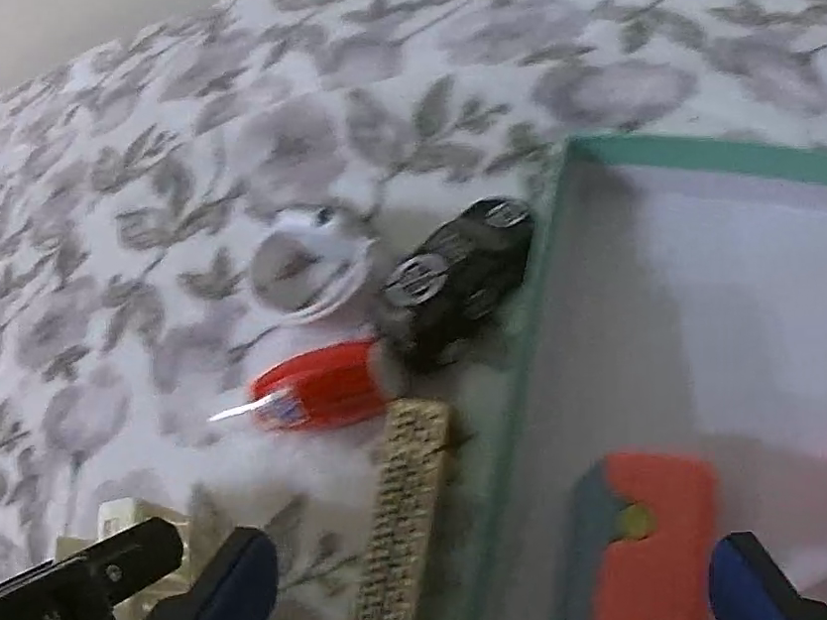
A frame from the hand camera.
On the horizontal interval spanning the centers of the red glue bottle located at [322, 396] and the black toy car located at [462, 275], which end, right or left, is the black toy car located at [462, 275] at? right
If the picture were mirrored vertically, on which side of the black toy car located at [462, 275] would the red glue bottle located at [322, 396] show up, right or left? left
